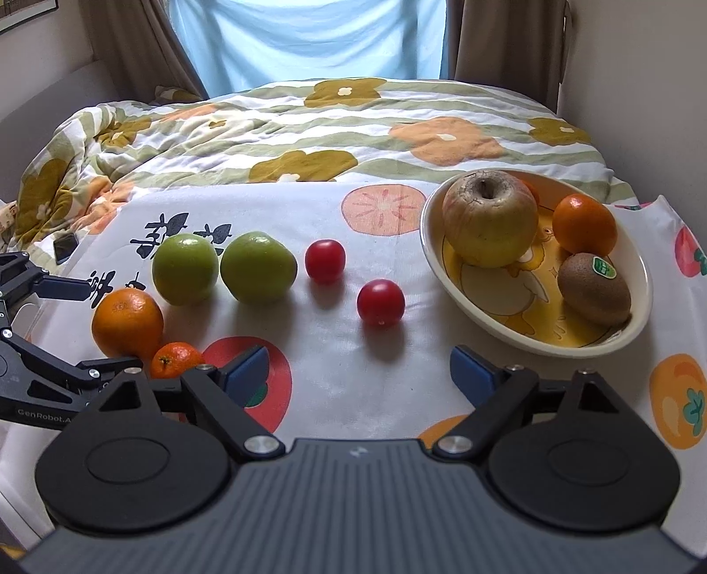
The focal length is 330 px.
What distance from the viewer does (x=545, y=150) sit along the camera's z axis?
740 mm

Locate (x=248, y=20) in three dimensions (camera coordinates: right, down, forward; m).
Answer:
(-0.510, -1.185, 1.163)

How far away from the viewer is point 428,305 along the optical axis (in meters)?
0.231

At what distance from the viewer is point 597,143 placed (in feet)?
3.002

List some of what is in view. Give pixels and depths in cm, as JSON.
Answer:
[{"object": "bowl", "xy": [494, 329], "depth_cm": 17.5}, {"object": "wrinkled apple", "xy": [488, 218], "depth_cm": 20.2}, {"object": "kiwi", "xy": [594, 289], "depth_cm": 18.1}]

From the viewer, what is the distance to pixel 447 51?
119.8 centimetres

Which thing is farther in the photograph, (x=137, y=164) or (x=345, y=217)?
(x=137, y=164)

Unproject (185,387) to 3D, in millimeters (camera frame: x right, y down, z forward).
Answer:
(-47, 32, 77)

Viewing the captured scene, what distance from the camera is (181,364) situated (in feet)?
0.583

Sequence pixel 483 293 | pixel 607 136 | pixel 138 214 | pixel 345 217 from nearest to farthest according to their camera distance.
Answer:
1. pixel 483 293
2. pixel 345 217
3. pixel 138 214
4. pixel 607 136

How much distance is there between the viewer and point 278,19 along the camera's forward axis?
1.168 metres

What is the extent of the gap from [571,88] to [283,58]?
4.300 ft

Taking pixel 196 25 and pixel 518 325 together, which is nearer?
pixel 518 325

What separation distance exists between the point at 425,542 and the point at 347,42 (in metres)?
1.647

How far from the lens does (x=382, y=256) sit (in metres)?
0.267

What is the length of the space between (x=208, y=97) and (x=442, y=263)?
1735mm

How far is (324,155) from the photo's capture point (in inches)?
29.33

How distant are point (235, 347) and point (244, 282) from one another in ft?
0.154
